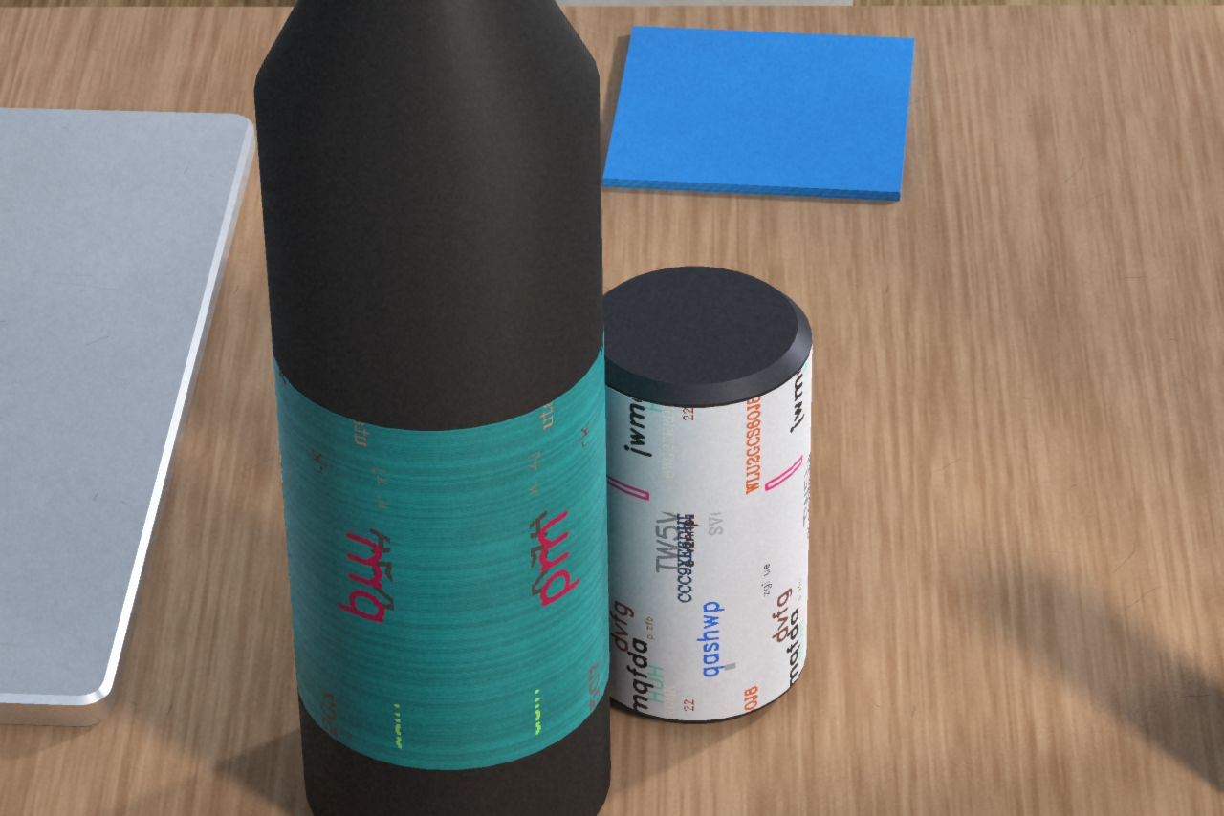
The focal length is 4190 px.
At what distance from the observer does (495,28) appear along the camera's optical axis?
103.0cm

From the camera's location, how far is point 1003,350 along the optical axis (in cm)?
136.9

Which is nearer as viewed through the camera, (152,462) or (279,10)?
(152,462)

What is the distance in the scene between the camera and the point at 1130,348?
1369 millimetres

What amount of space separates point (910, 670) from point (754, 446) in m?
0.114

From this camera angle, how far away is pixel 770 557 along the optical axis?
3.893ft

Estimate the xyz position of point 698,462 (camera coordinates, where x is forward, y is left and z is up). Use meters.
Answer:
(1.157, -0.024, -0.015)

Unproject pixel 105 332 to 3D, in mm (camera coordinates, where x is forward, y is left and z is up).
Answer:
(1362, 165, 24)

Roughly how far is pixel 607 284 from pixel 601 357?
0.298 m

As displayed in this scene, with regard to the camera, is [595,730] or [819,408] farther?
[819,408]

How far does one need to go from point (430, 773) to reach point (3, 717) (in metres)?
0.148

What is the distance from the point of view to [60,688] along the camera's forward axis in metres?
1.217

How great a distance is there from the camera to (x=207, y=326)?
137.5 centimetres

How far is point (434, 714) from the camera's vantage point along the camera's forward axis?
1131 mm

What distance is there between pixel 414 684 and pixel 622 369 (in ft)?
0.346

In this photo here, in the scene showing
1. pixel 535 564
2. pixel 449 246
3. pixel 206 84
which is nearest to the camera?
pixel 449 246

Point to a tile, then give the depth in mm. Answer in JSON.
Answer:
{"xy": [762, 114], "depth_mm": 1481}

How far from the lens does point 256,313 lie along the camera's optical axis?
4.564 feet
